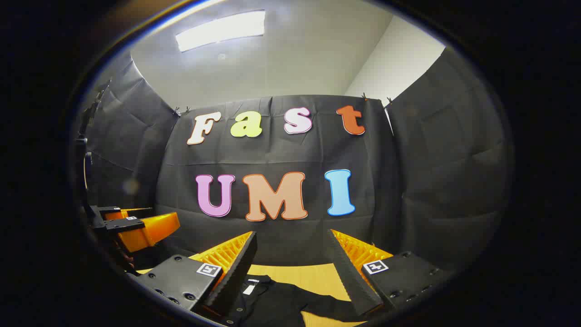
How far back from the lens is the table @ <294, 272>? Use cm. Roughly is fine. 68
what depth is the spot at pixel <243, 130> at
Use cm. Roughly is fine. 97
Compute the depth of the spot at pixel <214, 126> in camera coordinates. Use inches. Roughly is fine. 39
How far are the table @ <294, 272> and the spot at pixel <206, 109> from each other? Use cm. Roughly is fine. 155
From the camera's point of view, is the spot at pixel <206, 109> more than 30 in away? yes
